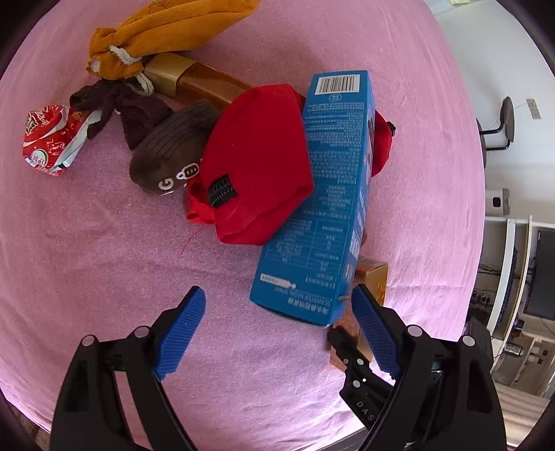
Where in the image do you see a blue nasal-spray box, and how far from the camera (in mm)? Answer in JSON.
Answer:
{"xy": [323, 208], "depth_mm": 100}

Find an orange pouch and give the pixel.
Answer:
[167, 38]

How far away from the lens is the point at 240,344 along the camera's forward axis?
170 millimetres

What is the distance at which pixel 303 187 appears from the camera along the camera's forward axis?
0.084 m

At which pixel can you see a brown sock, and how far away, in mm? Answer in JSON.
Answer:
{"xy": [167, 153], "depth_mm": 117}

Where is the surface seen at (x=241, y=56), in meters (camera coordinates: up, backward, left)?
(0.162, -0.145, 0.034)

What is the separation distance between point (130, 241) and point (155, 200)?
0.038 m

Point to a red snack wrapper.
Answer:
[50, 139]

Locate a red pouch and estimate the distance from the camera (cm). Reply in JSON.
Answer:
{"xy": [257, 167], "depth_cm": 8.5}

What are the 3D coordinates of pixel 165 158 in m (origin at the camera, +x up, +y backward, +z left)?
(0.047, -0.117, 0.072)

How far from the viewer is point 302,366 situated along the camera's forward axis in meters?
0.198

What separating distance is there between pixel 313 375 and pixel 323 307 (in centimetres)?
17.8

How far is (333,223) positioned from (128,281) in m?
0.154

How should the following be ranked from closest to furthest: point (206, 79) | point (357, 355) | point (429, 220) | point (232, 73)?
point (206, 79)
point (232, 73)
point (357, 355)
point (429, 220)

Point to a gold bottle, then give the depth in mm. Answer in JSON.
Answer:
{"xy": [194, 78], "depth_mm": 118}

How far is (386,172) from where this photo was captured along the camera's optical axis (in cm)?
21.3

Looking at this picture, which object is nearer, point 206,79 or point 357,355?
point 206,79

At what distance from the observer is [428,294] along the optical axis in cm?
27.3

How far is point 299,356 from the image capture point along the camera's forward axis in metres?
0.196

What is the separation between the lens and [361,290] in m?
0.101

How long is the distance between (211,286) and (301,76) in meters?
0.210

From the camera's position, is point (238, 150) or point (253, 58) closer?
point (238, 150)

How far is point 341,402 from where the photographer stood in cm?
23.2
